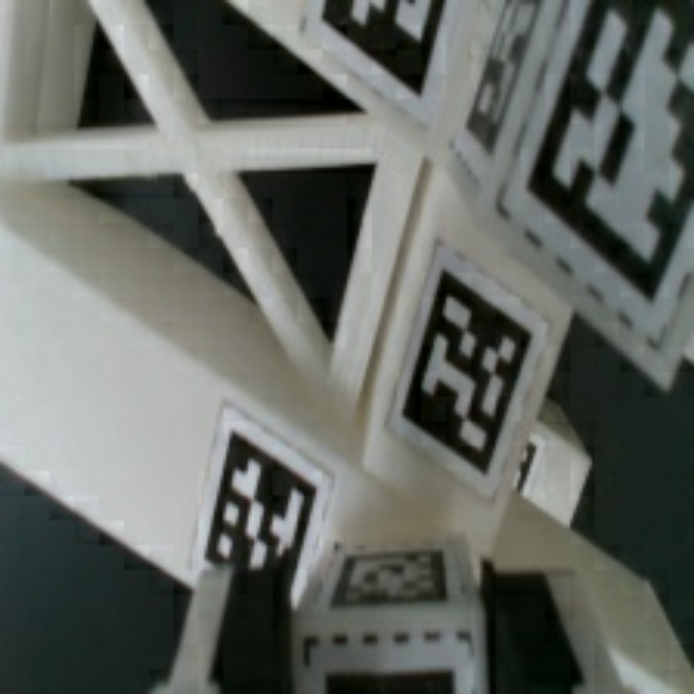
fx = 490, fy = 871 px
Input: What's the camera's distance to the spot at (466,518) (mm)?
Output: 97mm
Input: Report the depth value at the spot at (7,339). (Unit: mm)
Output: 98mm
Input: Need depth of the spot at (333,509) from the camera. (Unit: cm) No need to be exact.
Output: 10cm
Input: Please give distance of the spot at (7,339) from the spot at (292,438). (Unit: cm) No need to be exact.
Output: 6cm
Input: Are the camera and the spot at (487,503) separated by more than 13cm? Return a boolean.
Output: false
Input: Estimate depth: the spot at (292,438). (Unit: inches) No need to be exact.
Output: 4in
